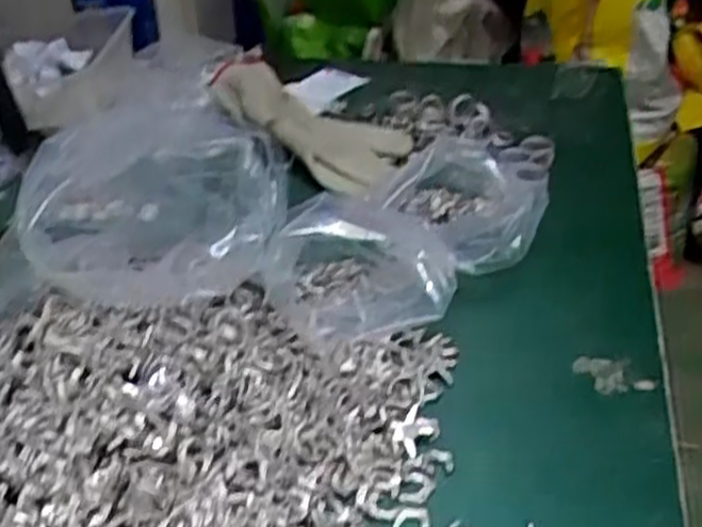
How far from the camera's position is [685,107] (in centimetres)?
174.1

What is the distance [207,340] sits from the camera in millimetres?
492

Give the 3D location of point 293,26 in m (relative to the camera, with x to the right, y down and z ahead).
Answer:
(-0.113, -0.463, 1.666)

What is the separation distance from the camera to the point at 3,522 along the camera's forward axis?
396 mm

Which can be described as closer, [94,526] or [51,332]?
[94,526]

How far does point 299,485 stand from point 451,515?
0.078m

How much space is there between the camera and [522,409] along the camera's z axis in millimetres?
499

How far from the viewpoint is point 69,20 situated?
2218 millimetres

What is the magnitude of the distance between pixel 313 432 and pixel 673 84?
145.5 cm

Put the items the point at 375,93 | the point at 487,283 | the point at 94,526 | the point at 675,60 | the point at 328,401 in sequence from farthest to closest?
the point at 675,60
the point at 375,93
the point at 487,283
the point at 328,401
the point at 94,526

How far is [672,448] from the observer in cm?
47.9

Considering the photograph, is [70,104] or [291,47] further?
[291,47]

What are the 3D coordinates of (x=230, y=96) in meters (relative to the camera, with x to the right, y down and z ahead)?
(-0.105, -0.145, 0.741)

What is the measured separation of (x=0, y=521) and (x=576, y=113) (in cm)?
65.5

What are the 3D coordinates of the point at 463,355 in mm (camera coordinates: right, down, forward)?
(70, 57, 535)

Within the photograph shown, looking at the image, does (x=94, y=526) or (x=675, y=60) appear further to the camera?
(x=675, y=60)

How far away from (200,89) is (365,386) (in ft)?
1.194

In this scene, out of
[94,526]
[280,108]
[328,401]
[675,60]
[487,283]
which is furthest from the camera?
[675,60]

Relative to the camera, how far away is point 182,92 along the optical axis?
0.761 m

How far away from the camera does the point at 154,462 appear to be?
41.4 cm

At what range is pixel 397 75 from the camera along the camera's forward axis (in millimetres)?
850

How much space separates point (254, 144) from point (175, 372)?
0.502ft

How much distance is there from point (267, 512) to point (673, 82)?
1.502 metres
